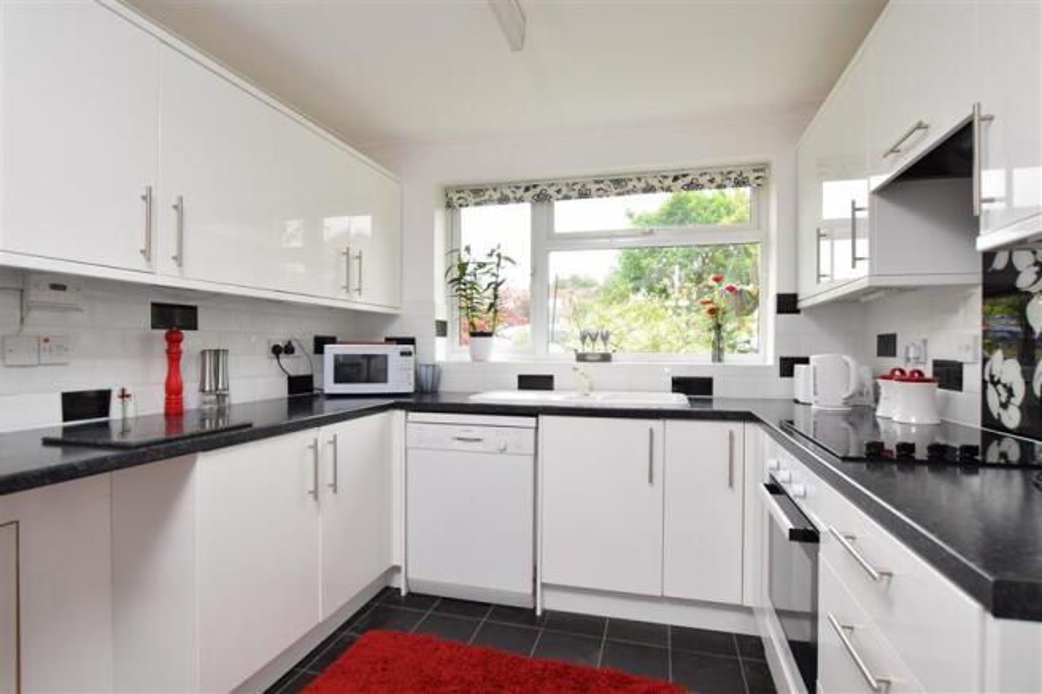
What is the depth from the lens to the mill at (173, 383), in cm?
178.3
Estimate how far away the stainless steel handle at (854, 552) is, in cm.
89.1
